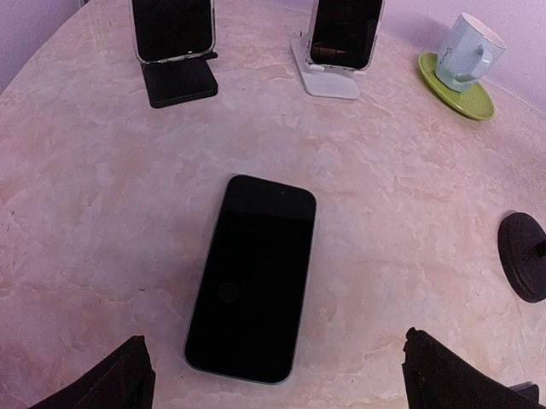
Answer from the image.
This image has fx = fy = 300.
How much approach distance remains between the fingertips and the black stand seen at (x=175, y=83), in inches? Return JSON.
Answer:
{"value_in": 9.4}
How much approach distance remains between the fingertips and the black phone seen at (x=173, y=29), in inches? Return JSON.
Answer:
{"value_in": 8.2}
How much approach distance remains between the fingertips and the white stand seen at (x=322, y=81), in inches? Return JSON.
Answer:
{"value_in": 11.2}
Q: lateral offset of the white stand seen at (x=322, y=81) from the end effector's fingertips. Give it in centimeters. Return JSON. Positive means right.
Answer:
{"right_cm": 5.6}
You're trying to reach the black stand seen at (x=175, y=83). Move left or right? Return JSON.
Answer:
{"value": "left"}
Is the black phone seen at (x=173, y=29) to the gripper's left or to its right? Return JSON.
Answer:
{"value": "left"}
